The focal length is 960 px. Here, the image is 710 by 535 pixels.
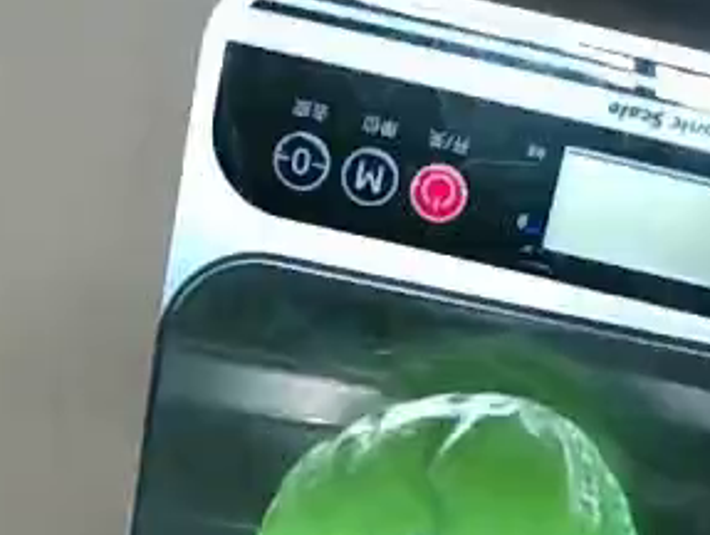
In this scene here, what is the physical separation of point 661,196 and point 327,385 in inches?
3.10

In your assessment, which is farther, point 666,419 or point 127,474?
point 127,474

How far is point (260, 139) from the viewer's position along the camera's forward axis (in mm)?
206

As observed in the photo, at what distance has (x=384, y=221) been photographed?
20.1 cm

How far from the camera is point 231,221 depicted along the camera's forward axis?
0.208 metres

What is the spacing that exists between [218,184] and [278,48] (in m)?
0.030

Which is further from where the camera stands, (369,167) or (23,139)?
(23,139)

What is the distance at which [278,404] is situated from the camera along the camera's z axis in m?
0.203

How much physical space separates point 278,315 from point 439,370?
1.37 inches

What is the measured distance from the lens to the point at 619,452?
191 millimetres

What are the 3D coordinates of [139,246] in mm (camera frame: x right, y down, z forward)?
(-48, -4, 231)

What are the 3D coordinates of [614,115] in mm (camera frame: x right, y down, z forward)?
(52, -31, 191)

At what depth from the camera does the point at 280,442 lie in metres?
0.203

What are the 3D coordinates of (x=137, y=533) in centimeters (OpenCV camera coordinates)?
(-4.6, 5.7, 20.9)

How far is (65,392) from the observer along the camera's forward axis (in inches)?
9.34

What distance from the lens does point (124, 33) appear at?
0.228 m

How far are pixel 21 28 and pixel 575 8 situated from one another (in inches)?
4.80

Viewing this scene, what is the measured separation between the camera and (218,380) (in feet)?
0.671

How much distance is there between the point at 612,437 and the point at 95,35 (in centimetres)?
14.3

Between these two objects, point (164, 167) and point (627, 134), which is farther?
point (164, 167)

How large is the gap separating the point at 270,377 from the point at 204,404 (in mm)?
15
